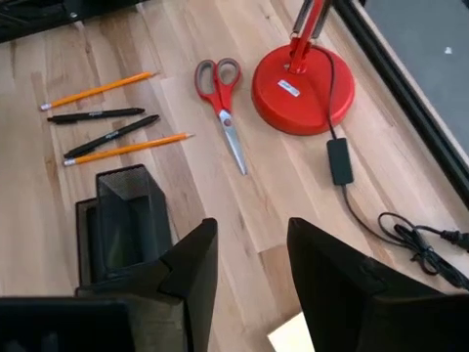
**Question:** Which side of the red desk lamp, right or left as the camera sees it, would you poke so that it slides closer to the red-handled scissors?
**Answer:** right

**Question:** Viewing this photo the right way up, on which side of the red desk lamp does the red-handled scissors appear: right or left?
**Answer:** left

